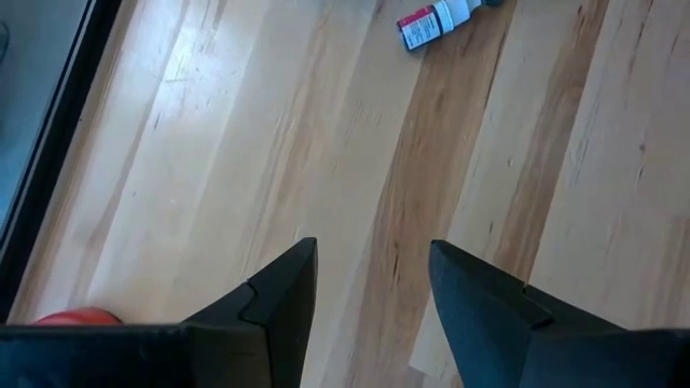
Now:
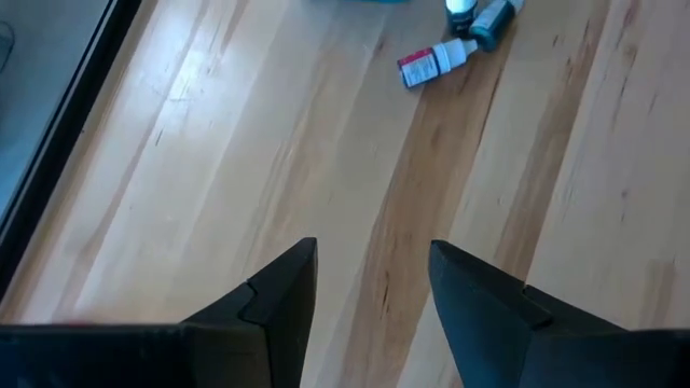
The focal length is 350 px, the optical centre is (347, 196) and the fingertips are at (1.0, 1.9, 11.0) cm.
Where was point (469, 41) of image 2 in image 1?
out of view
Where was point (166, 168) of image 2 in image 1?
[166, 152]
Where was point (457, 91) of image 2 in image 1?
[461, 51]
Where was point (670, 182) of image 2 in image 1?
out of view
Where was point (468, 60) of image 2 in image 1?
[472, 17]
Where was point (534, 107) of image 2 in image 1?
[544, 61]
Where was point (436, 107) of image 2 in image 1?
[439, 70]
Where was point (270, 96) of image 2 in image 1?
[267, 69]
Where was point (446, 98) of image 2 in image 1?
[450, 60]
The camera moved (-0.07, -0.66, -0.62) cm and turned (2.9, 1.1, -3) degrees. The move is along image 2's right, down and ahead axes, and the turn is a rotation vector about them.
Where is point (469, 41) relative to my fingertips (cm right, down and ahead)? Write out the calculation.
Match in image 1: out of view, so can't triangulate
Estimated depth ≈ 21.0 cm
Right of the camera = (x - centre x) · depth / focal length = (469 - 347) · 21.0 / 350 = 7.3 cm
Down from the camera = (y - centre y) · depth / focal length = (41 - 196) · 21.0 / 350 = -9.3 cm
Offset = (right, down, depth) - fingertips = (7.3, -9.3, 21.0) - (1.0, 1.9, 11.0) = (6.3, -11.2, 10.0) cm
Between the fingers? no
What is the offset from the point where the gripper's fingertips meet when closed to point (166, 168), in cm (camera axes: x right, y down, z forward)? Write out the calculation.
Match in image 1: (166, 152)
Lens distortion: small
With the camera's turn undone = (166, 152) rotated by (-2.9, -1.1, 3) degrees = (161, 160)
Parallax in y = 160 - 168 = -8 px, too small to triangulate
Estimated depth ≈ 28.9 cm
Right of the camera ≈ -15.1 cm
Down from the camera ≈ -2.4 cm
Offset = (right, down, depth) - fingertips = (-15.1, -2.4, 28.9) - (1.0, 1.9, 11.0) = (-16.1, -4.3, 17.9) cm
Between the fingers? no
